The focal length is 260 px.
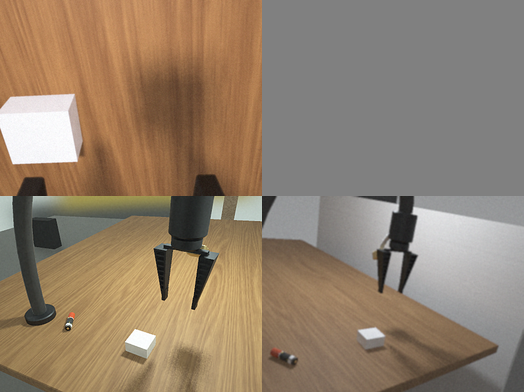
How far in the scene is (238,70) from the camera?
22.1cm

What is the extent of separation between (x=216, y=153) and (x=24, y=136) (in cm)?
18.3

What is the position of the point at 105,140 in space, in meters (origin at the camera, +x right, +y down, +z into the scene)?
(-0.025, 0.042, 0.255)

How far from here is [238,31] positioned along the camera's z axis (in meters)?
0.206

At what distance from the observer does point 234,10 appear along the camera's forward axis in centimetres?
19.8

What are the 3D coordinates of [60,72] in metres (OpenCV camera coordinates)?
(-0.060, -0.022, 0.220)

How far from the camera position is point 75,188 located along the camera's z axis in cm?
28.6

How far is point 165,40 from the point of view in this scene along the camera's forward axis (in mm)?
208

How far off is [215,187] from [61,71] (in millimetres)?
162

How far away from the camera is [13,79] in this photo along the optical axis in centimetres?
22.3

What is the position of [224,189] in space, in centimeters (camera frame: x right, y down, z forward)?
(10.4, 10.2, 28.9)

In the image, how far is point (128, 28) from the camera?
0.667 feet

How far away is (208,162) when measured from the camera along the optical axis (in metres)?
0.269

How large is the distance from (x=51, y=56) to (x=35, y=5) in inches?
1.62

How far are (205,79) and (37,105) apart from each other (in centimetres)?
14.3

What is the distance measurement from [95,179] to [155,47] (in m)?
0.157

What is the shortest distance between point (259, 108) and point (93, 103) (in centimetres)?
15.1

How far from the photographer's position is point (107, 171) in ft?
0.901
